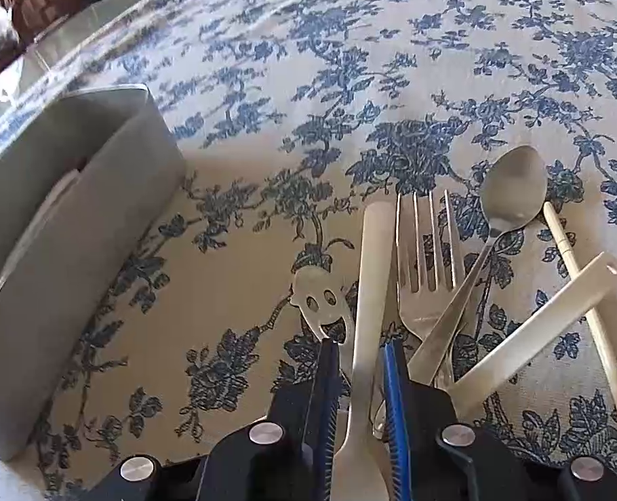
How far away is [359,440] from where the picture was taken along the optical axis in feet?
0.374

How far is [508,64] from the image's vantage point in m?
0.241

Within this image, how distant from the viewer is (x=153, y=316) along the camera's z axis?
0.179 m

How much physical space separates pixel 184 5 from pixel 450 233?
53.3 cm

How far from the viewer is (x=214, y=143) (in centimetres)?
25.1

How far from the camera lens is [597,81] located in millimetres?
213

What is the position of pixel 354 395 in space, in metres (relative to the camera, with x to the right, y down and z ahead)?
(0.013, 0.044, 0.121)

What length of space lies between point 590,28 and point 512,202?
253 millimetres

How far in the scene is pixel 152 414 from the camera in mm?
150

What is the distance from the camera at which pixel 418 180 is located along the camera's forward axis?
0.193 metres

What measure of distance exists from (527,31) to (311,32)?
0.183 meters

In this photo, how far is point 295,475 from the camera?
70 millimetres

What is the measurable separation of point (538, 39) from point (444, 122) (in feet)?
0.482

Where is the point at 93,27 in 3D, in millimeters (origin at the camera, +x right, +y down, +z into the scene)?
(-400, -395, 604)

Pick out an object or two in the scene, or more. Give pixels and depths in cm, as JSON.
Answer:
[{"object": "face cut-out", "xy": [321, 299], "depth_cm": 15.7}, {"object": "flat white handle", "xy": [539, 329], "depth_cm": 11.3}, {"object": "pale chopstick", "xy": [607, 356], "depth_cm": 11.7}, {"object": "floral cloth", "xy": [499, 51], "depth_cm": 25.1}]

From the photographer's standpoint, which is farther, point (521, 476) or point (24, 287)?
point (24, 287)

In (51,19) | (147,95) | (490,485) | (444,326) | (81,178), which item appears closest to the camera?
(490,485)

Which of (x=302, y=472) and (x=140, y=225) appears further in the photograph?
(x=140, y=225)
